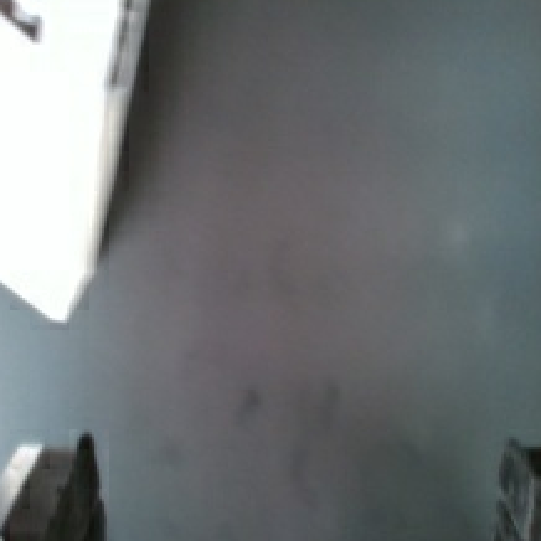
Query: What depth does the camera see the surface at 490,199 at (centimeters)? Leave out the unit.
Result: 17.2
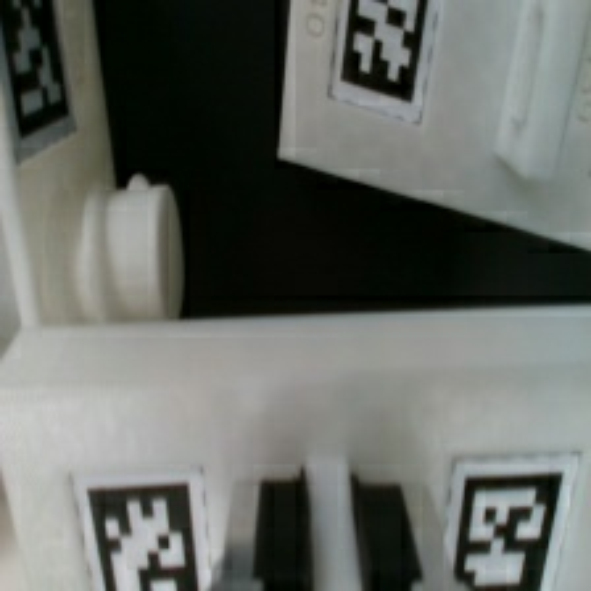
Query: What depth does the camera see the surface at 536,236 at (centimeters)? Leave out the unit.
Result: 13.3
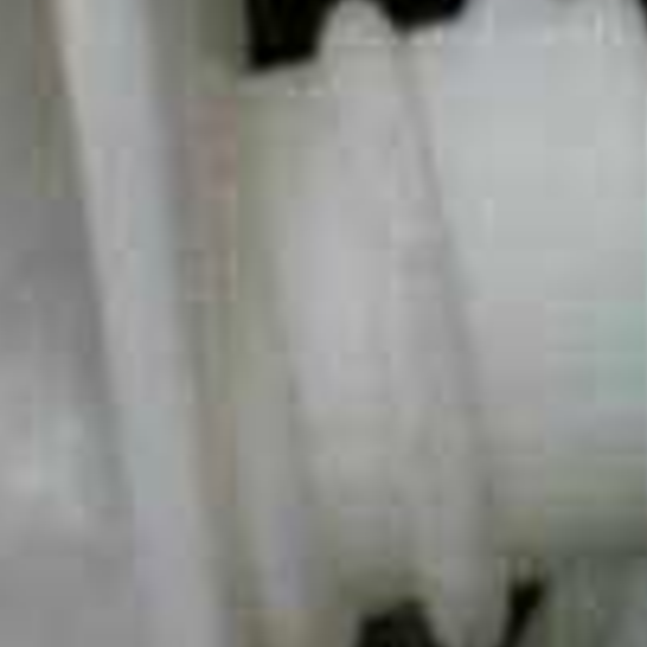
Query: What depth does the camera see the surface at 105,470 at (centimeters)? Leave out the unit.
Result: 9.9
